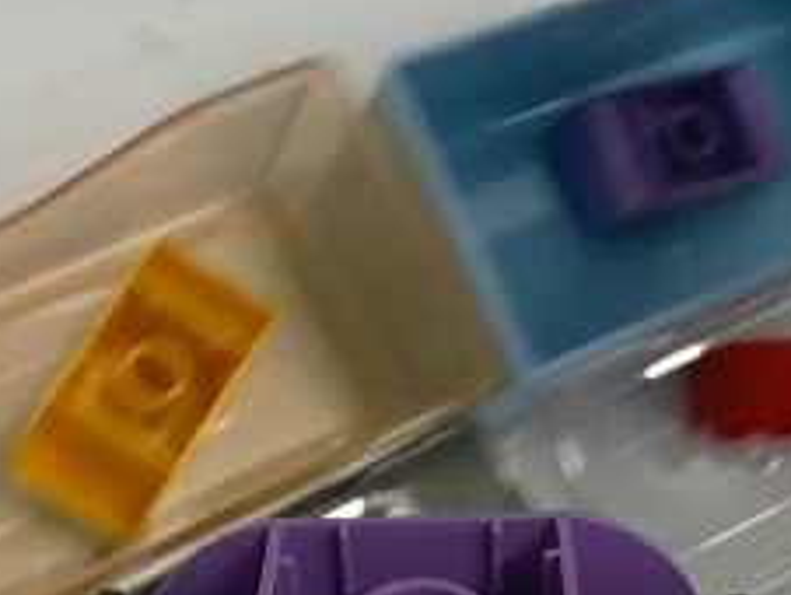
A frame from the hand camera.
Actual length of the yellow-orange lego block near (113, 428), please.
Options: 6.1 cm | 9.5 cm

6.1 cm

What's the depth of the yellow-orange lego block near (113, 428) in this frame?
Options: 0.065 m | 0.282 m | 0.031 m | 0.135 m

0.282 m

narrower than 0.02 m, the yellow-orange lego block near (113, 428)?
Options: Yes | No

No

